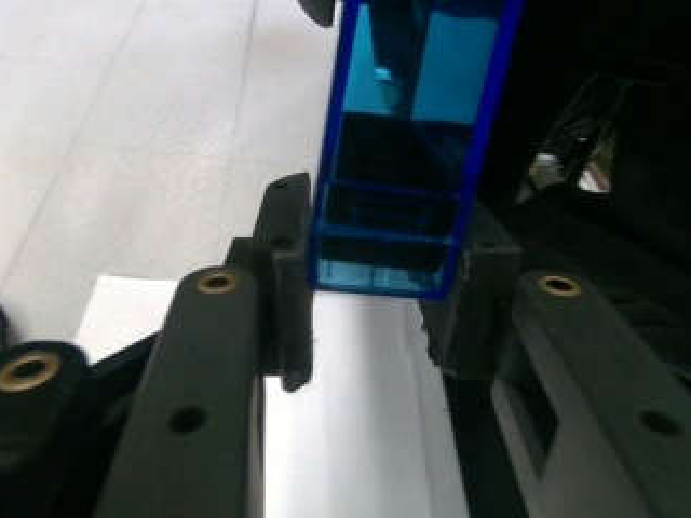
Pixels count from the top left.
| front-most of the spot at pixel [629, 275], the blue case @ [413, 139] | blue case @ [413, 139] |
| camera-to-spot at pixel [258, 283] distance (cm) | 7.9 |
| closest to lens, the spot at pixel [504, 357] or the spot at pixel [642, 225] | spot at pixel [504, 357] |
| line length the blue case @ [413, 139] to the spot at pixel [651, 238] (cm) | 27.1 |
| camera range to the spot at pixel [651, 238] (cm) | 29.5 |
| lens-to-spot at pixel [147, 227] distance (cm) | 23.9 |
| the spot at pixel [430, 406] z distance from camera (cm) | 20.7 |
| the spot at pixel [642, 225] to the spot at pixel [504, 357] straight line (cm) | 27.1 |
